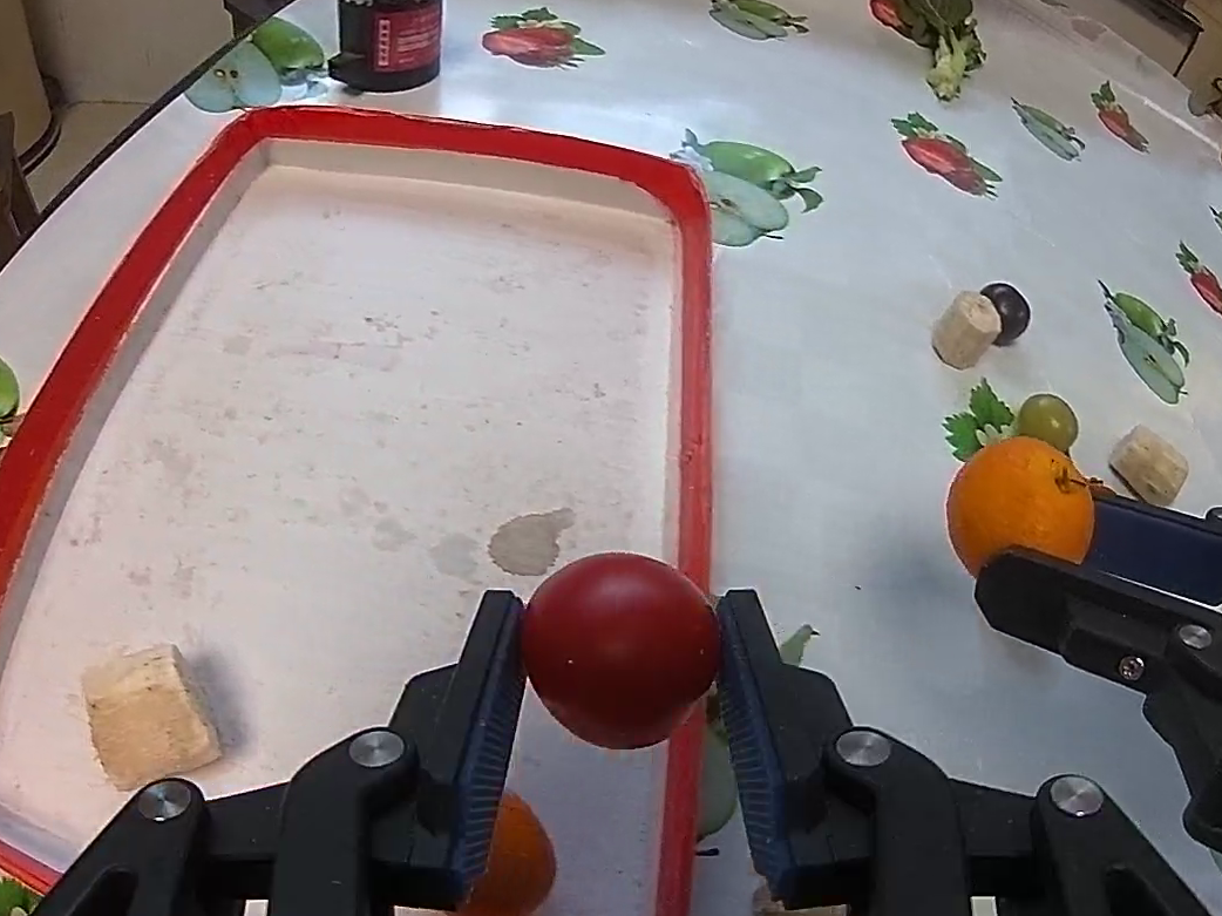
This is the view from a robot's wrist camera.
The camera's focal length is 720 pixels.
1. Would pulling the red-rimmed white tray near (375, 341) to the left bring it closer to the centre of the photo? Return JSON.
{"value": "no"}
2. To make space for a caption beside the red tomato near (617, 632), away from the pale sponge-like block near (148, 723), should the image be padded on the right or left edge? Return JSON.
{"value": "right"}
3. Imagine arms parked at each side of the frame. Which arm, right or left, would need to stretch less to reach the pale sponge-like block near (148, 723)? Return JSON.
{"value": "left"}
